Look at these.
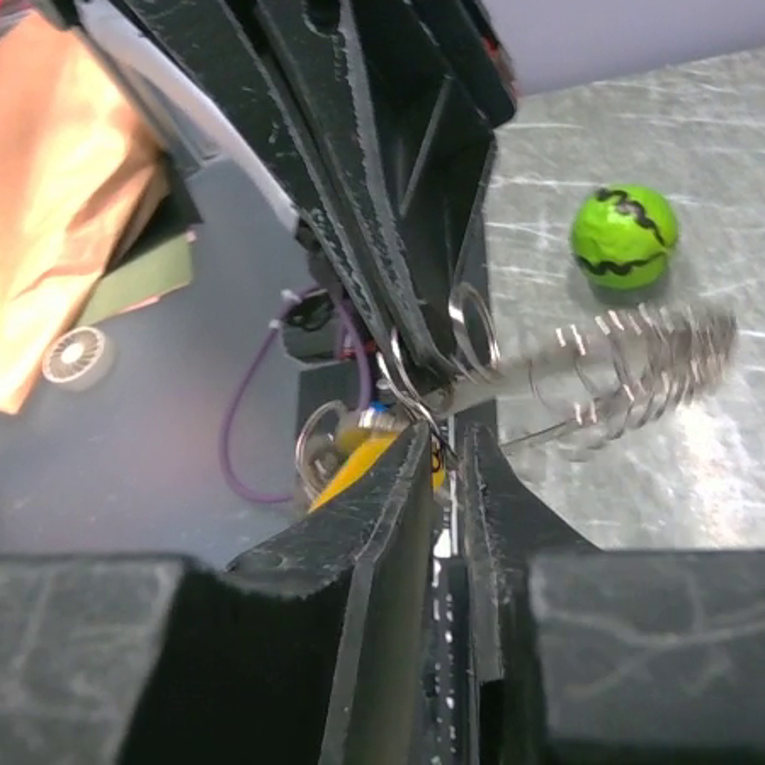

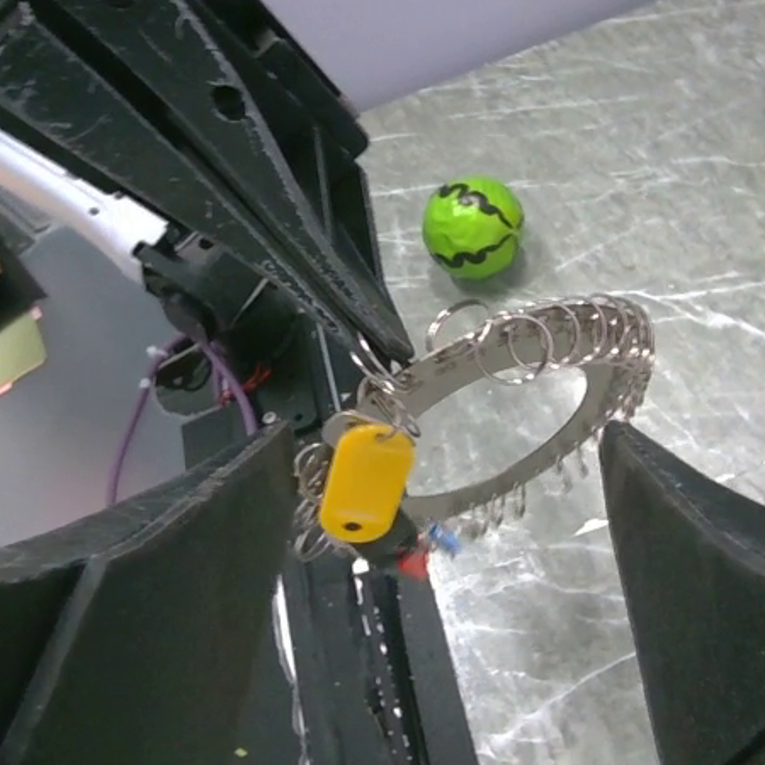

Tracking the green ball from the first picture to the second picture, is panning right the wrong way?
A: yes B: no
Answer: A
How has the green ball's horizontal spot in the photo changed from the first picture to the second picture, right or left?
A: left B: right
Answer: A
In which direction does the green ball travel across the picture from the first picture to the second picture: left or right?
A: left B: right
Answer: A
